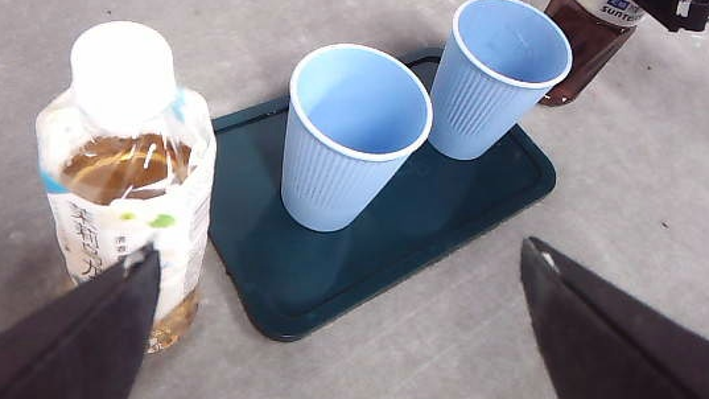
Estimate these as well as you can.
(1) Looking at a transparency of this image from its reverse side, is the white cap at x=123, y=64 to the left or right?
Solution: Right.
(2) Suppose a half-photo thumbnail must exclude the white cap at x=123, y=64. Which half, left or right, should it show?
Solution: Right.
